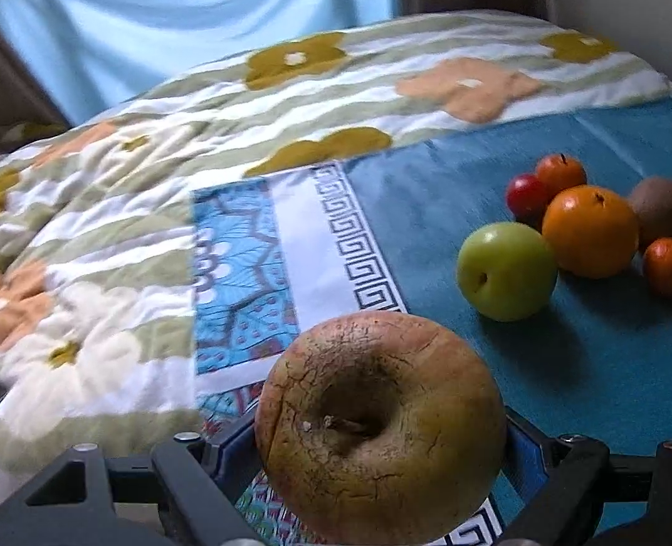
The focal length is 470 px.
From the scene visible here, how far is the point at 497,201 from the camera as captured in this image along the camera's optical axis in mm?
328

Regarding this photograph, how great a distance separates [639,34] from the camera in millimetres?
992

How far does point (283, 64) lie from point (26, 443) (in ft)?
3.27

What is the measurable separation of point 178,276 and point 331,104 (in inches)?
18.68

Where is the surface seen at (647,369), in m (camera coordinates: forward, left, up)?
(0.210, -0.169, -0.050)

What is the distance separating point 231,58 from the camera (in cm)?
119.1

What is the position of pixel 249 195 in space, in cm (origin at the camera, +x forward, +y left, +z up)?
(38.3, 7.3, 6.4)

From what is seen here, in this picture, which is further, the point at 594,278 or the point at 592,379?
the point at 594,278

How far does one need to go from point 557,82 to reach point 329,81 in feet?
1.63

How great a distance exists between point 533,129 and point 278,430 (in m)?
0.38

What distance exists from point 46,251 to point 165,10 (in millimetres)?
958

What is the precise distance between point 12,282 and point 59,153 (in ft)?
1.27

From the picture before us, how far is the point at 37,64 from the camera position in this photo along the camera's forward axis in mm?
1241

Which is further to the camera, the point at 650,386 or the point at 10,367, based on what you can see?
the point at 10,367

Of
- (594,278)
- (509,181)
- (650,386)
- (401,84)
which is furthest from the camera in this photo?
(401,84)

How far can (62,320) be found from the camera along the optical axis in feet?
2.10

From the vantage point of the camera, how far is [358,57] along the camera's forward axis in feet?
3.45

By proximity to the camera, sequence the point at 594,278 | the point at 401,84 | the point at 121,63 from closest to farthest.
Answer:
1. the point at 594,278
2. the point at 401,84
3. the point at 121,63

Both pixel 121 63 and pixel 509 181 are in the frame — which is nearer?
pixel 509 181

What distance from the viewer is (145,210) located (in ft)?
2.62

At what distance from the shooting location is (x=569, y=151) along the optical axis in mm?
360

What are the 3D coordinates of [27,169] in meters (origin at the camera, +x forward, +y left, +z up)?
(0.957, 0.768, 0.268)

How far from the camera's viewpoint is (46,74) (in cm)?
127.6
